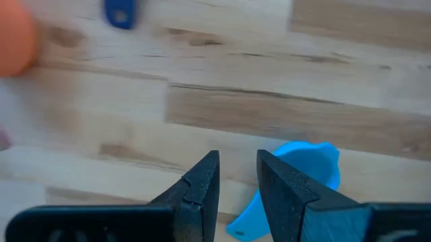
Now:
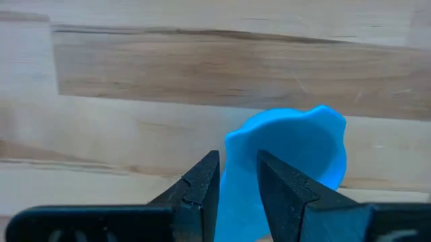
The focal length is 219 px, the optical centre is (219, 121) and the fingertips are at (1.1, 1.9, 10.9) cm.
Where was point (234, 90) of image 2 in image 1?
[271, 127]
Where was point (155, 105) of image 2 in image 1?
[222, 133]
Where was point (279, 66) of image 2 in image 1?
[300, 115]
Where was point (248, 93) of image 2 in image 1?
[280, 130]
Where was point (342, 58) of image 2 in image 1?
[339, 112]
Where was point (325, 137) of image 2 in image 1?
[326, 161]
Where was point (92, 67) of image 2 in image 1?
[187, 107]
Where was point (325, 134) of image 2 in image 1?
[326, 159]
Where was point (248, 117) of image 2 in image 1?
[280, 145]
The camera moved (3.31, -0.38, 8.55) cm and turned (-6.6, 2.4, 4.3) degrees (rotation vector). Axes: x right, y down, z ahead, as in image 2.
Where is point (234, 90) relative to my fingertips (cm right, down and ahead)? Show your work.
Match in image 1: (271, 127)
Lens distortion: small
Corrected for the turn = (271, 127) rotated by (6.6, -2.4, -4.3) degrees = (261, 98)
Parallax in x = 261 - 234 = 27 px
Pixels from centre = 261 - 219 = 42 px
Depth = (focal length * move right - pixels from centre * move ahead) / parallax = (219 * 3.31 - 42 * 8.55) / 27 = (724.89 - 359.1) / 27 = 365.79 / 27 = 13.5 cm
Right of the camera = (x - centre x) * depth / focal length = (234 - 219) * 13.5 / 219 = 0.9 cm
Down from the camera = (y - centre y) * depth / focal length = (90 - 121) * 13.5 / 219 = -1.9 cm
Offset = (right, down, depth) - fingertips = (0.9, -1.9, 13.5) - (1.1, 1.9, 10.9) = (-0.2, -3.8, 2.6) cm
Would closing now pinch that exact spot? no
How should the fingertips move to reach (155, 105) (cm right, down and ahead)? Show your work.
Match in image 1: (222, 133)
Lens distortion: small
Corrected for the turn = (222, 133) rotated by (6.6, -2.4, -4.3) degrees = (213, 108)
Parallax in x = 213 - 155 = 58 px
Pixels from centre = 213 - 219 = -6 px
Depth = (focal length * move right - pixels from centre * move ahead) / parallax = (219 * 3.31 - (-6) * 8.55) / 58 = (724.89 - (-51.3)) / 58 = 776.19 / 58 = 13.4 cm
Right of the camera = (x - centre x) * depth / focal length = (155 - 219) * 13.4 / 219 = -3.9 cm
Down from the camera = (y - centre y) * depth / focal length = (105 - 121) * 13.4 / 219 = -1.0 cm
Offset = (right, down, depth) - fingertips = (-3.9, -1.0, 13.4) - (1.1, 1.9, 10.9) = (-5.0, -2.9, 2.5) cm
Would closing now pinch that exact spot? no
